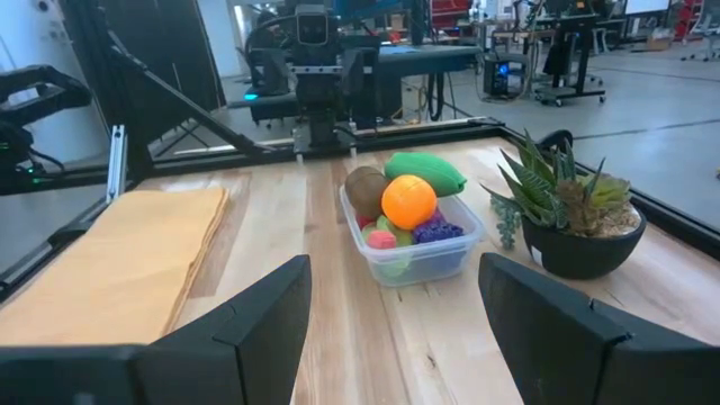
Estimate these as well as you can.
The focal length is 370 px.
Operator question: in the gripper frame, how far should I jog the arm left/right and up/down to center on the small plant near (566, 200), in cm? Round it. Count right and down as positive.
(16, 5)
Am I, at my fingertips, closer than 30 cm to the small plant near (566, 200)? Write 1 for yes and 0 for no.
1
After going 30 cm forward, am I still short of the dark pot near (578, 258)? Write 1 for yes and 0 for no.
0
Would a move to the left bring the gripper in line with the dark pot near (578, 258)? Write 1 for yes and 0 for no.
0
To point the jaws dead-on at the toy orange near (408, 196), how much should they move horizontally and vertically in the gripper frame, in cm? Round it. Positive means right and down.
(3, 6)
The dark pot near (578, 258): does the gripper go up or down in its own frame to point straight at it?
down
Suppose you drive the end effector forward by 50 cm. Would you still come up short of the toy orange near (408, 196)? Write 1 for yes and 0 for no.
0
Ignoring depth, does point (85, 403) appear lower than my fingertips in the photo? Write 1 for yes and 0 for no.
1
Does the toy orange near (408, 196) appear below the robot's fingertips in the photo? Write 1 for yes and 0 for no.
0
